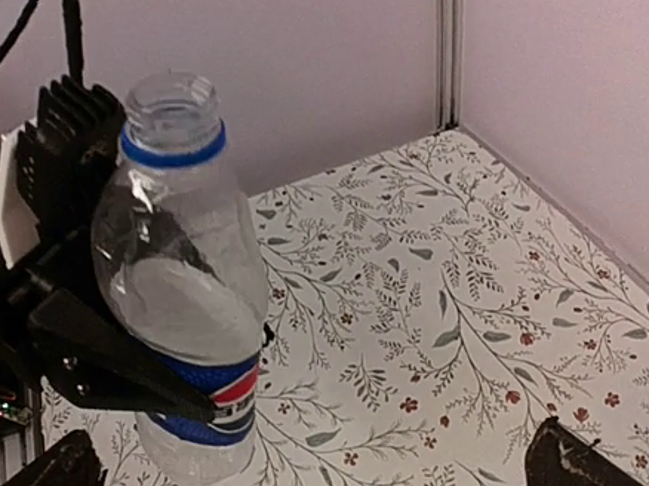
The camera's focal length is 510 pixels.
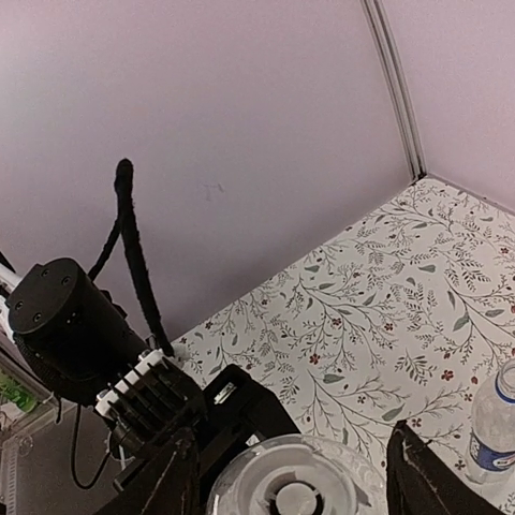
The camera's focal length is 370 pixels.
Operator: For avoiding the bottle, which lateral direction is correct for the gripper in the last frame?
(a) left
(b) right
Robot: (a) left
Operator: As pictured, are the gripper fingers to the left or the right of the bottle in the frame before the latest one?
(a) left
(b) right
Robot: (b) right
